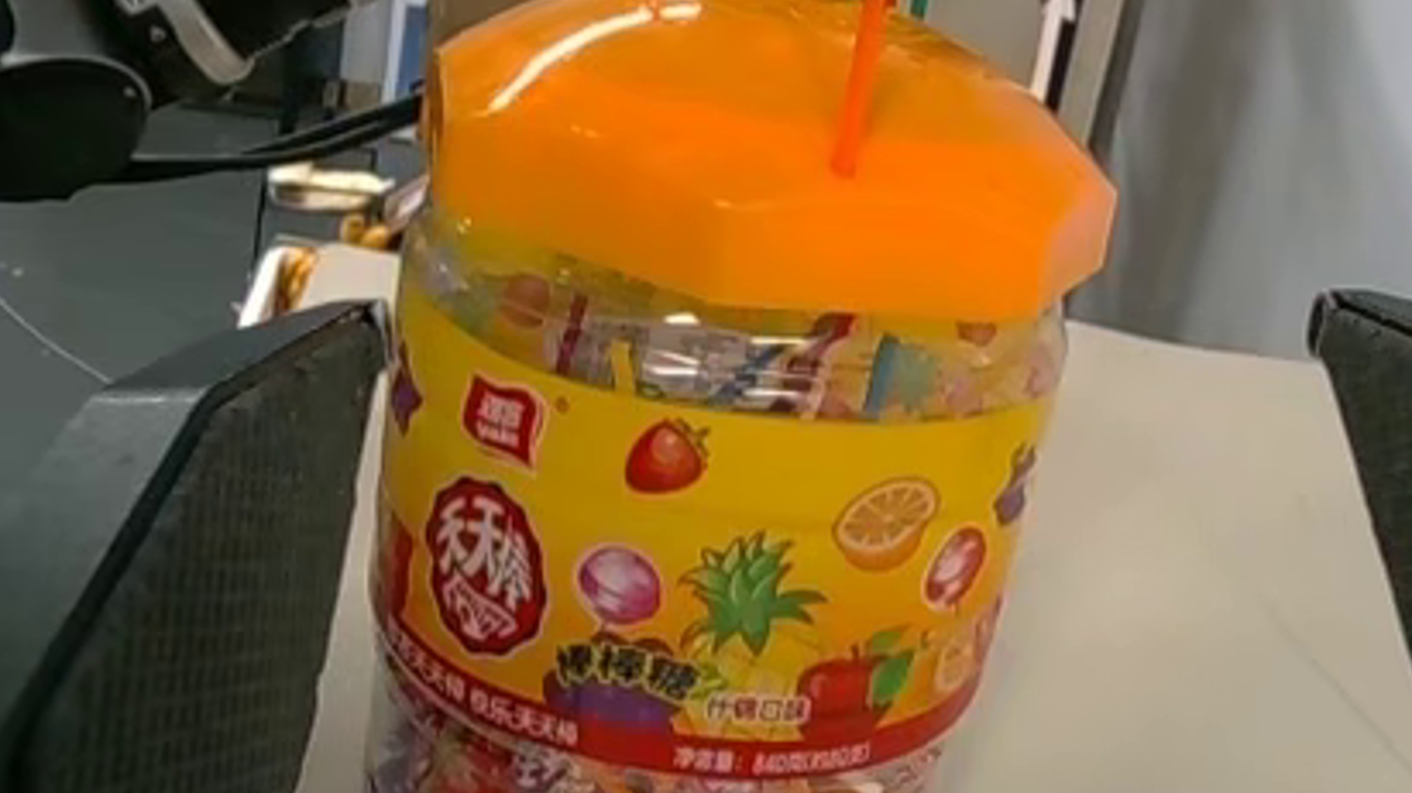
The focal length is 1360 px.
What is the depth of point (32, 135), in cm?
41.3
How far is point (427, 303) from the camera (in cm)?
24.4
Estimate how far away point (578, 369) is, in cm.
22.8
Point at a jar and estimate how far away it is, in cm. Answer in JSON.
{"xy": [706, 454], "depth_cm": 22.7}
